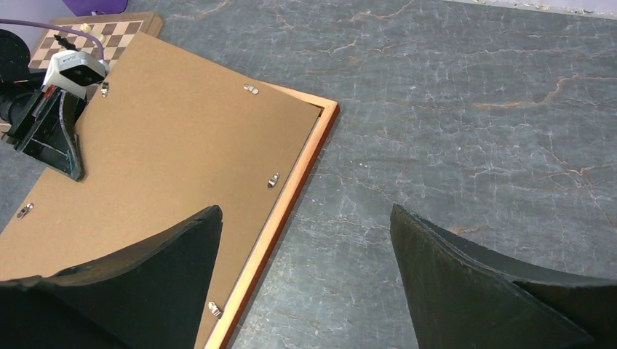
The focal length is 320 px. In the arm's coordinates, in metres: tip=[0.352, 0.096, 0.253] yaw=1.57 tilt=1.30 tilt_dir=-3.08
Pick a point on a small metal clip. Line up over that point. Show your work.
Small metal clip: at (28, 207)
Spot straight below the gripper: (355, 270)
Offset right in the picture: about -0.411 m
Offset up in the picture: about 0.081 m
Picture right, in the arm's axes = (cos(yaw), sin(yaw)) = (cos(1.57), sin(1.57)) = (0.001, 1.000)
Picture up, in the arm's axes = (-sin(yaw), cos(yaw)) = (-1.000, 0.001)
Move = offset right * picture right + offset up * picture up = -0.411 * (0.001, 1.000) + 0.081 * (-1.000, 0.001) = (-0.081, -0.411) m
Target = tip + move = (0.352, 0.096) + (-0.081, -0.411) = (0.271, -0.315) m
Distance to move = sqrt((-0.081)^2 + (-0.411)^2) = 0.419 m
Lined up before moving (within 0.02 m)? 0.419 >= 0.02, so no
